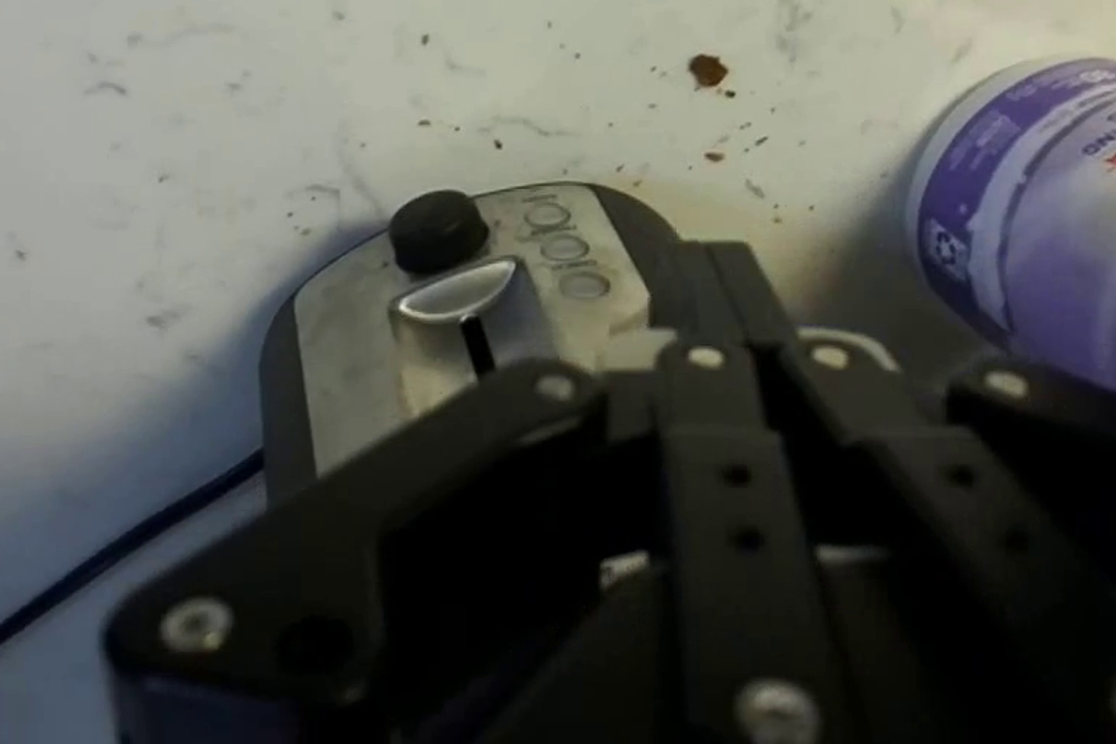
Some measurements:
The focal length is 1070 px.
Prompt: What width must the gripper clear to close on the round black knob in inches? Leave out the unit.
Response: 1.1

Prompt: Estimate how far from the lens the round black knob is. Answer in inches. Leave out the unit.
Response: 12.2

